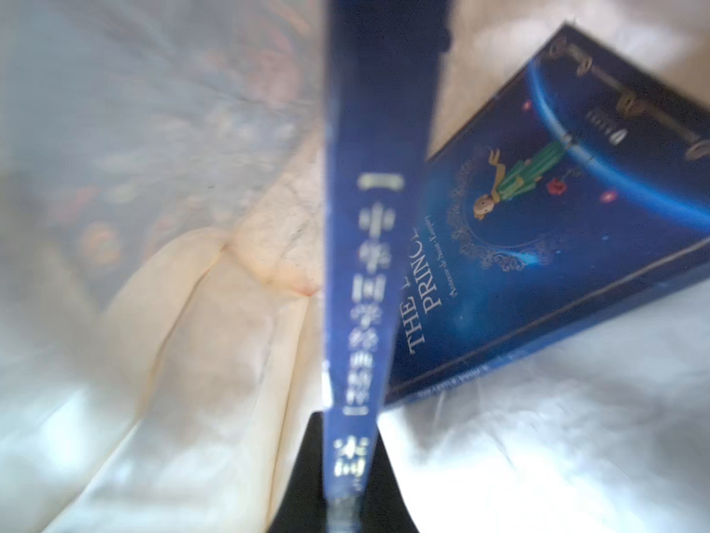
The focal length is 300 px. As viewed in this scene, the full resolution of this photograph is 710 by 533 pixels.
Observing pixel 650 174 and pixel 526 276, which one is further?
pixel 526 276

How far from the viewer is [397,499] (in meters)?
0.064

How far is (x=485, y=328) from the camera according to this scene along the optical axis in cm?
15.8

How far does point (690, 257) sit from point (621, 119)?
0.059 meters

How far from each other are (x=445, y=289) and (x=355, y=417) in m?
0.138

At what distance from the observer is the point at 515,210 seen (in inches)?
6.16

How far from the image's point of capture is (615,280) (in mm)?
120

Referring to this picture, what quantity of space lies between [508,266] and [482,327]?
0.106 feet

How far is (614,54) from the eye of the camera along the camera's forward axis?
0.446 feet

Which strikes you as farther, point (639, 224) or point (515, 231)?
point (515, 231)

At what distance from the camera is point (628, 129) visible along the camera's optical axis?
0.413ft

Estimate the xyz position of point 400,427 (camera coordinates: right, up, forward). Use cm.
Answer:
(2.7, -9.2, 18.6)

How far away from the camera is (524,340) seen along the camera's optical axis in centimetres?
14.2

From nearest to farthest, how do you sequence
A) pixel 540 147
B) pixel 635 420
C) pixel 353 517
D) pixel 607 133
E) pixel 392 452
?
pixel 353 517, pixel 635 420, pixel 607 133, pixel 540 147, pixel 392 452

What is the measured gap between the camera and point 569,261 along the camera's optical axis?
5.24 inches

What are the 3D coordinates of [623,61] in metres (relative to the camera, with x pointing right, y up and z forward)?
(0.116, 0.083, 0.133)

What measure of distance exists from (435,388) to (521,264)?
7.9 centimetres
